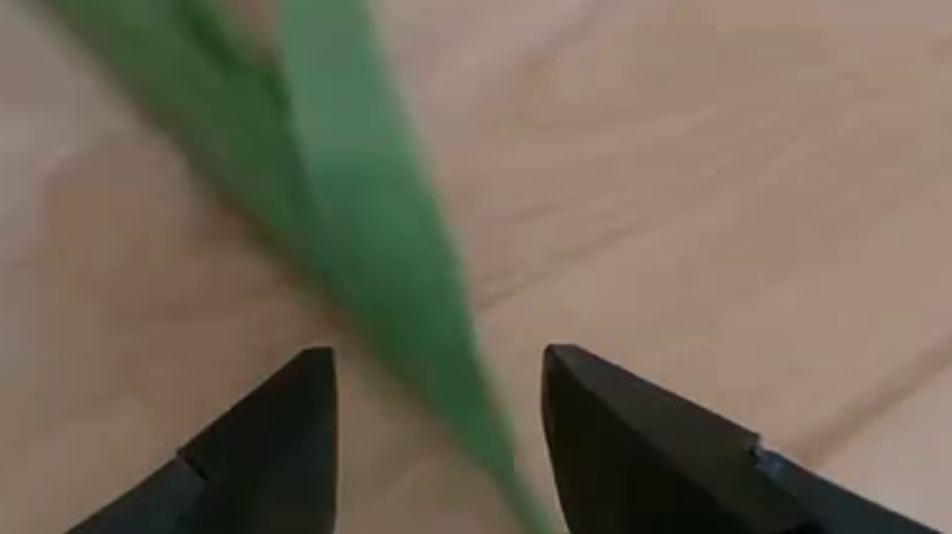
### What's the distance from the claw tips to the green leaf at (x=398, y=292)?
a) 0.015 meters
b) 0.029 meters
a

